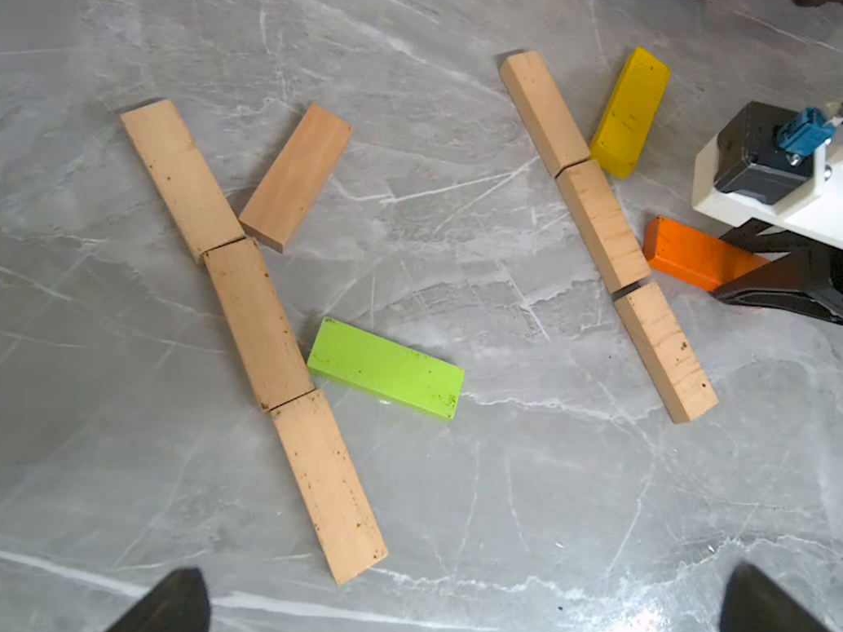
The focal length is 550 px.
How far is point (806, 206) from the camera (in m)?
0.237
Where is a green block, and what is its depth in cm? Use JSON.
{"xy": [353, 355], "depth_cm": 26.3}
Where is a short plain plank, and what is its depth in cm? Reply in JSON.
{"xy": [304, 421], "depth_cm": 24.6}
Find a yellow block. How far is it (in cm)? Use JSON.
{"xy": [646, 74], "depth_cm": 37.8}
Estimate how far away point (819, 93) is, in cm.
45.4
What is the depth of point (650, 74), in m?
0.379
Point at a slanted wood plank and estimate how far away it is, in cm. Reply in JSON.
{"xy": [288, 189], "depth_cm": 27.7}
